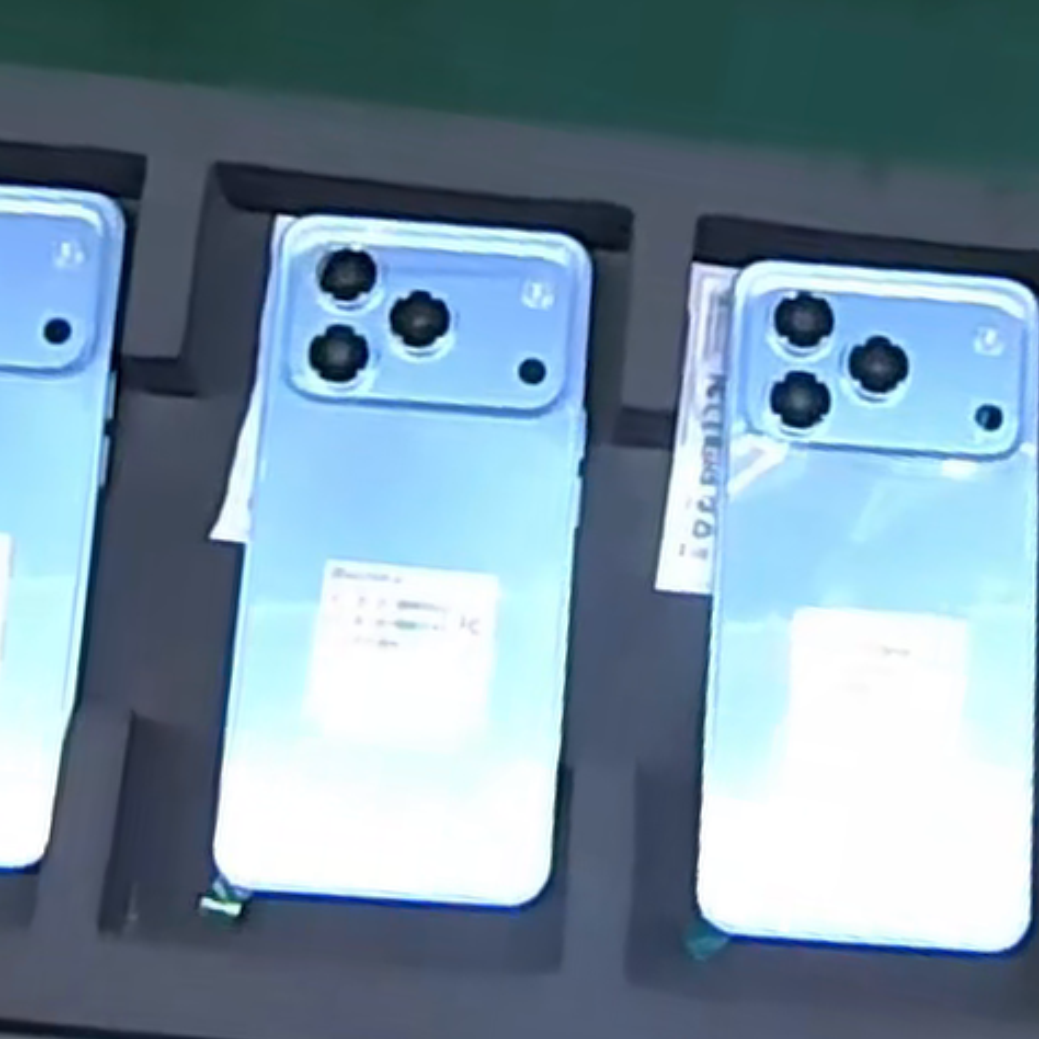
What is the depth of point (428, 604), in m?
0.35
